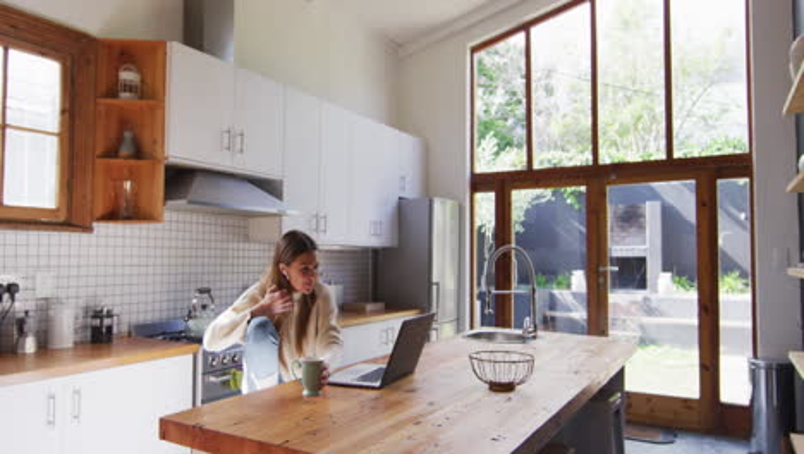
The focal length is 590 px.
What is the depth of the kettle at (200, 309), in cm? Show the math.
Endpoints: (210, 287), (191, 337)
Actual size ≈ 31.2 cm
Size in the image = √((210 - 191)² + (337 - 287)²) = 53 px
Distance from the camera = focal length × actual size / size in the image = 590 × 31.2 / 53 = 347.3 cm
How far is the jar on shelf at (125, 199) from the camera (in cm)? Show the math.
Endpoints: (125, 179), (124, 220)
Actual size ≈ 22.1 cm
Size in the image = √((125 - 124)² + (220 - 179)²) = 41 px
Distance from the camera = focal length × actual size / size in the image = 590 × 22.1 / 41 = 318.0 cm
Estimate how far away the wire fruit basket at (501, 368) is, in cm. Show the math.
Endpoints: (469, 364), (534, 364)
Actual size ≈ 21.5 cm
Size in the image = 534 - 469 = 65 px
Distance from the camera = focal length × actual size / size in the image = 590 × 21.5 / 65 = 195.2 cm
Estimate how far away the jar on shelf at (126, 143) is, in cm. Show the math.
Endpoints: (127, 128), (127, 158)
Actual size ≈ 15.6 cm
Size in the image = 158 - 128 = 30 px
Distance from the camera = focal length × actual size / size in the image = 590 × 15.6 / 30 = 306.8 cm
